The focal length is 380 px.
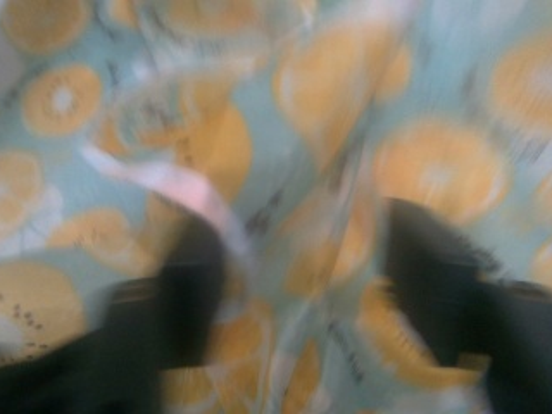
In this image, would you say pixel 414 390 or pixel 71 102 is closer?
pixel 414 390

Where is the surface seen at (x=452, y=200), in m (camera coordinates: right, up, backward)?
(0.064, 0.002, -0.135)

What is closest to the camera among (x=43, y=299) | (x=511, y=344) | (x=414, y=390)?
(x=511, y=344)

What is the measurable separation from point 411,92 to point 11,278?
0.599 feet

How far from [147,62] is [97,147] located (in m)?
0.044

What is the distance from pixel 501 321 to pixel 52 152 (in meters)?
0.174

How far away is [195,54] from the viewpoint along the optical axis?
16.7 centimetres

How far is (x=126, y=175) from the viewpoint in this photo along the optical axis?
0.151 meters

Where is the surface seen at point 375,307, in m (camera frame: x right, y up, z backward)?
(0.033, -0.033, -0.124)

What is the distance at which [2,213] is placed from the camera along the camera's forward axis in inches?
6.22

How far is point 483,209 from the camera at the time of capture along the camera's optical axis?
5.23 inches

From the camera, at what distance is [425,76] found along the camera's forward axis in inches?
6.46

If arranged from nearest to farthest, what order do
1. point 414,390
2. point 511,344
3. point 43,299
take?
point 511,344
point 414,390
point 43,299

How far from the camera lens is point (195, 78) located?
0.539ft

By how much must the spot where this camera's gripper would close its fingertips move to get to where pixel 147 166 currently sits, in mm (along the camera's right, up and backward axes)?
(-59, 23, -38)

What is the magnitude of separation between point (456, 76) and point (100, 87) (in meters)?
0.158

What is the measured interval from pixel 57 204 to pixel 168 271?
10.7cm

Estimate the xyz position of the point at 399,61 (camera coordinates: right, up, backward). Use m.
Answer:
(0.054, 0.064, -0.166)

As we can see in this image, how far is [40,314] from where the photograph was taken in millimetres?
135

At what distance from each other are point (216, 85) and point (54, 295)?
10.6 cm

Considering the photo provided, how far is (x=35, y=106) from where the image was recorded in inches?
6.57

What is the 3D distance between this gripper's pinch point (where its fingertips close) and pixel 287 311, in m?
0.029

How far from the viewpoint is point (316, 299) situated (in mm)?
124

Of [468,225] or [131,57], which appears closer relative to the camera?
[468,225]

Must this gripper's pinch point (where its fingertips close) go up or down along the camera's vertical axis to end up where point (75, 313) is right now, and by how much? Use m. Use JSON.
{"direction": "down", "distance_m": 0.031}

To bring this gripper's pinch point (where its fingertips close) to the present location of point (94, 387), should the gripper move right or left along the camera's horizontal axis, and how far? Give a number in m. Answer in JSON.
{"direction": "left", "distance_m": 0.033}

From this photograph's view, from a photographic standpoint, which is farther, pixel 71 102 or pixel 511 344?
pixel 71 102
